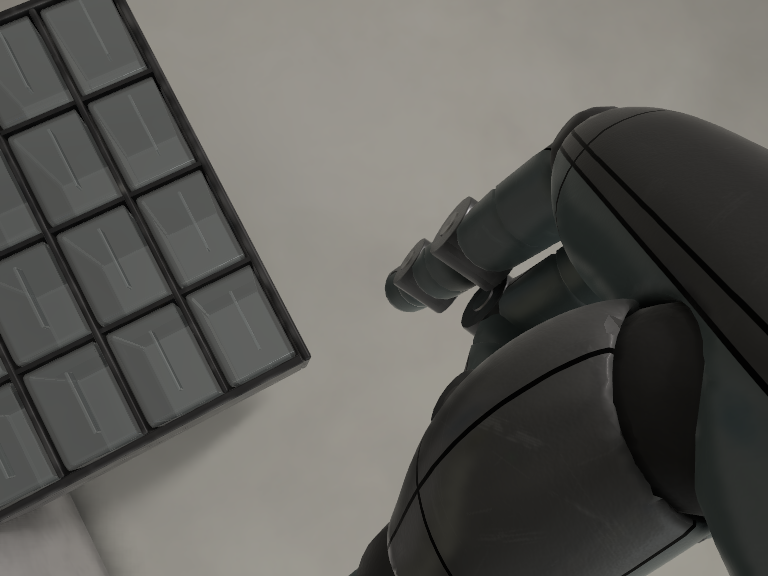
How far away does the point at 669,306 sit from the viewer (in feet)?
0.30

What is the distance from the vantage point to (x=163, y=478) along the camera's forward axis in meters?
0.83

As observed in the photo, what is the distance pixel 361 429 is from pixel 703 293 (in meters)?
0.81

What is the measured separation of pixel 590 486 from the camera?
3.36 inches

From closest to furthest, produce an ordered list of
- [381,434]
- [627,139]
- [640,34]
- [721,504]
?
[721,504] → [627,139] → [381,434] → [640,34]

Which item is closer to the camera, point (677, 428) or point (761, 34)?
point (677, 428)

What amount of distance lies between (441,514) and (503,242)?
0.09 metres

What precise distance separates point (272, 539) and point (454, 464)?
0.80 m

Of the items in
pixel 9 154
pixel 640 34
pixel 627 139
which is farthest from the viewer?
pixel 640 34

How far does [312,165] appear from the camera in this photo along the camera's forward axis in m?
0.92

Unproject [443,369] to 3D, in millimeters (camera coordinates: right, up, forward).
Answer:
(74, -102, 897)

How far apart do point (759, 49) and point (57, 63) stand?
923 millimetres

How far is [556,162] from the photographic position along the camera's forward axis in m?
0.13

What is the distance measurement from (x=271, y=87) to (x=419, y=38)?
8.25 inches

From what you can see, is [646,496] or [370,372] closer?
[646,496]

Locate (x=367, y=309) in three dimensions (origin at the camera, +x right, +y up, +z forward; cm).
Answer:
(-2.1, -2.7, 89.6)

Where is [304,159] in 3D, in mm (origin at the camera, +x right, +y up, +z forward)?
(-101, 163, 915)

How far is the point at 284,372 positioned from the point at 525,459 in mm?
547

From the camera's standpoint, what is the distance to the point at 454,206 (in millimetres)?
932

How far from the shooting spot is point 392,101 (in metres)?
0.94

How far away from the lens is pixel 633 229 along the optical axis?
0.333ft

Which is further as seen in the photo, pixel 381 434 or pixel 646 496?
pixel 381 434

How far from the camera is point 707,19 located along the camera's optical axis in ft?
3.36
